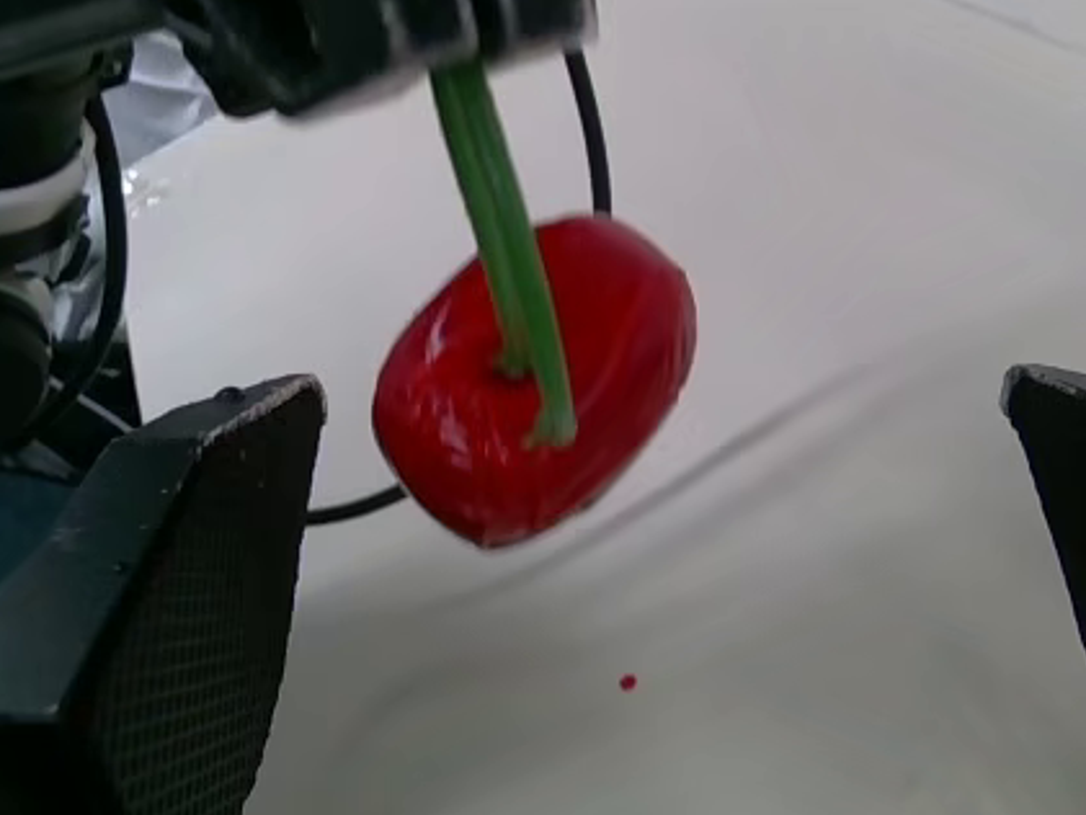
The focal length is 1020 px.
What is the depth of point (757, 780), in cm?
23.9
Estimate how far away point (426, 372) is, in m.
0.09
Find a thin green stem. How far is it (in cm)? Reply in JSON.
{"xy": [493, 230], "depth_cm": 8.4}
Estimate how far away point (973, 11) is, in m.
0.42
